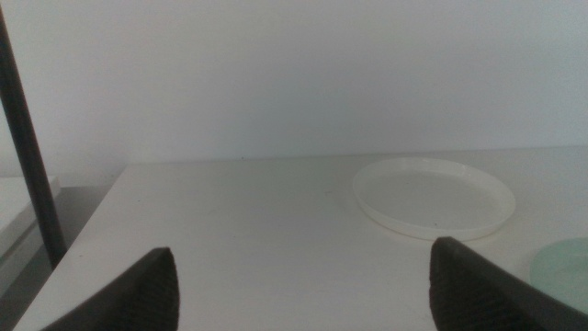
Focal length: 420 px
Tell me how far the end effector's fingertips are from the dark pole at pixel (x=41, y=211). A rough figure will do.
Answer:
About 16 inches from the dark pole at pixel (x=41, y=211).
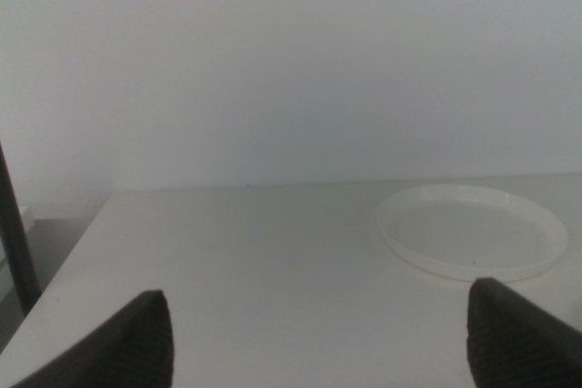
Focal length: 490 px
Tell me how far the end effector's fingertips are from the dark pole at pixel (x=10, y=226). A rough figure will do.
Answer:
About 16 inches from the dark pole at pixel (x=10, y=226).
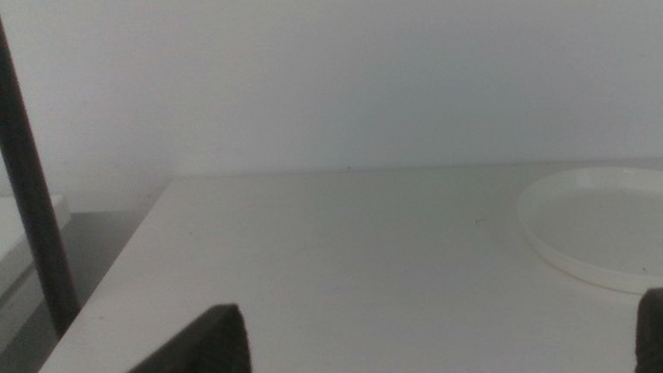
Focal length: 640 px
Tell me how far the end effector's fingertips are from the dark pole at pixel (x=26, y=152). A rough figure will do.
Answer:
About 15 inches from the dark pole at pixel (x=26, y=152).
